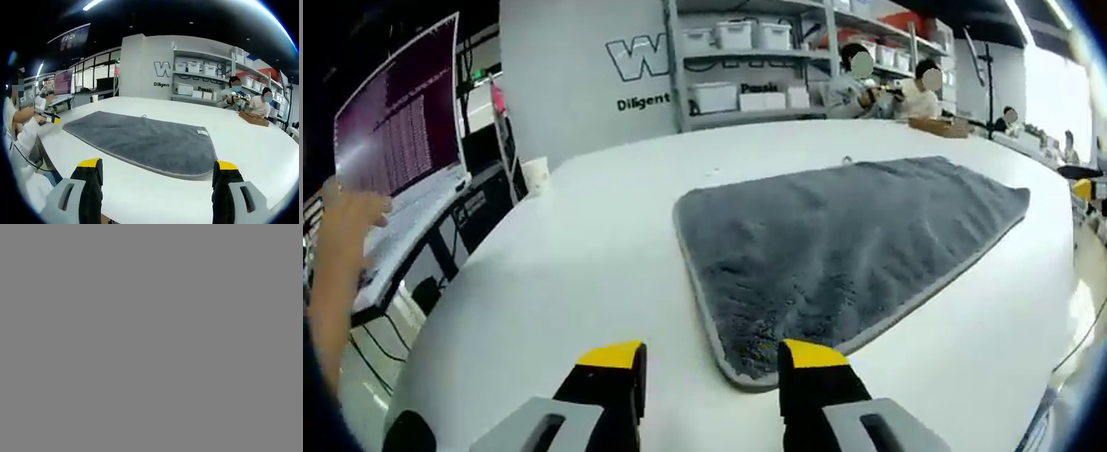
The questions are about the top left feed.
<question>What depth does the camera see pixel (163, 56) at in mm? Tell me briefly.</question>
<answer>Roughly 2507 mm.</answer>
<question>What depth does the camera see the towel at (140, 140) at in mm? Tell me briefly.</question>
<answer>Roughly 344 mm.</answer>
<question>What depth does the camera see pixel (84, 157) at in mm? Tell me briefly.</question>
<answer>Roughly 227 mm.</answer>
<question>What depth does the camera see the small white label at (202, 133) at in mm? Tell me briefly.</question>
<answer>Roughly 406 mm.</answer>
